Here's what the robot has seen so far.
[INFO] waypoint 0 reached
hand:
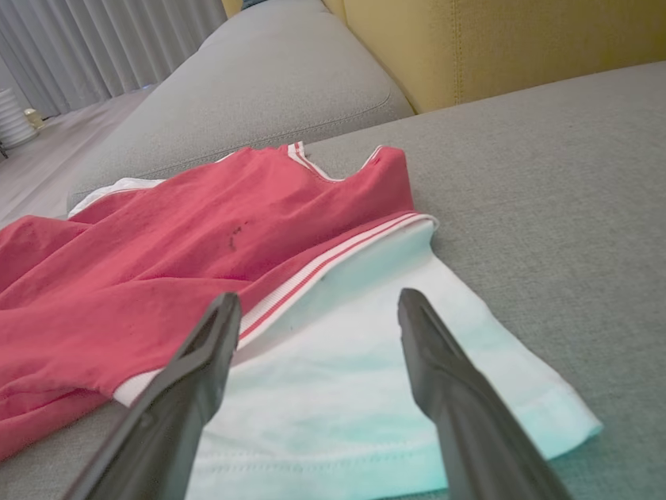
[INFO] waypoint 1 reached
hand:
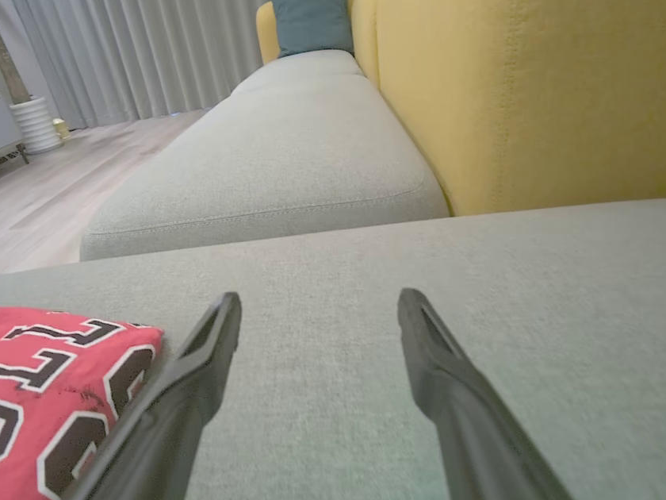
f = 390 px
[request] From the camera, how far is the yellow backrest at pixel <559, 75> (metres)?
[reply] 0.405 m
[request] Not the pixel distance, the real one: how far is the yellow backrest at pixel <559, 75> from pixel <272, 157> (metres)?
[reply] 0.393 m
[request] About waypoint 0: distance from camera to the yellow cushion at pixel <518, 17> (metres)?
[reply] 0.437 m
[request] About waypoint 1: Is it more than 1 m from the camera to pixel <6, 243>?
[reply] Yes
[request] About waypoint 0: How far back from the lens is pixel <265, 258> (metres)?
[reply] 0.192 m
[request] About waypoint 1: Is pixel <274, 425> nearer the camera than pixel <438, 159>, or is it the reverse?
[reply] Pixel <274, 425>
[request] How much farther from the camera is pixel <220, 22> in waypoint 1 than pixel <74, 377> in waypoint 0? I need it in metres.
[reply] 3.083 m
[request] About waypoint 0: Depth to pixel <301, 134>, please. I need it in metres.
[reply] 0.542 m
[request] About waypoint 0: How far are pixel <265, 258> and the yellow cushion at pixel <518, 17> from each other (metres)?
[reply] 0.423 m
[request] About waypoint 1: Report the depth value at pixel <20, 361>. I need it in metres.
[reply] 0.179 m
